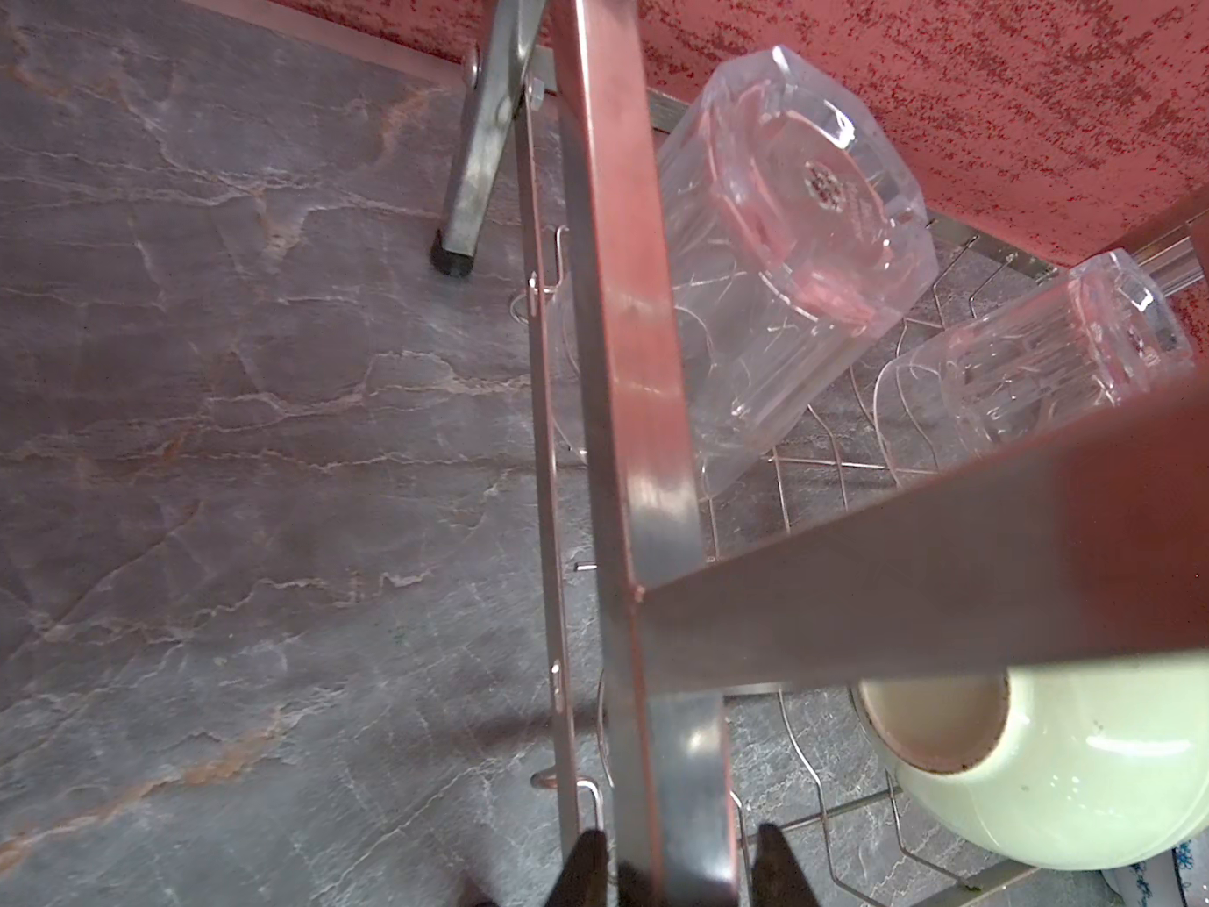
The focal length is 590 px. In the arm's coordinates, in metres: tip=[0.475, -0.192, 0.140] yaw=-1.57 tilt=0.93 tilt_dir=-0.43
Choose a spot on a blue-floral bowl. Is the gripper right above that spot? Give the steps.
Blue-floral bowl: pixel (1205, 896)
Spot straight below the gripper: (676, 865)
Error right in the image ≈ 0.365 m
Error up in the image ≈ -0.052 m
Image right, in the arm's axes = (cos(yaw), sin(yaw)) = (cos(-1.57), sin(-1.57)) = (0.001, -1.000)
Image up, in the arm's axes = (-sin(yaw), cos(yaw)) = (1.000, 0.001)
Move = error right × image right + error up × image up = 0.365 × (0.001, -1.000) + (-0.052) × (1.000, 0.001) = (-0.052, -0.365) m
New position = tip + move = (0.475, -0.192) + (-0.052, -0.365) = (0.423, -0.557) m
Length of the move = √((-0.052)² + (-0.365)²) = 0.369 m
Lined up (within 0.02 m)? 0.369 ≥ 0.02, so no
